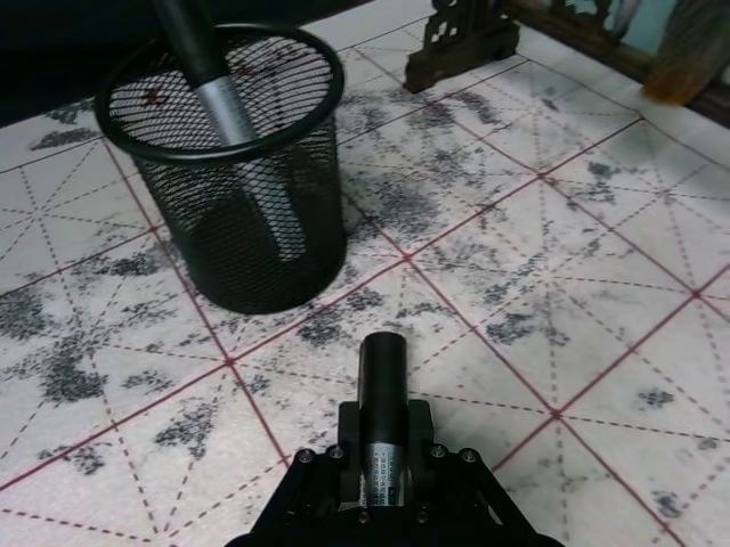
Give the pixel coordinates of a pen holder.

[262, 251]

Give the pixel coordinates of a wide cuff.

wide cuff not found

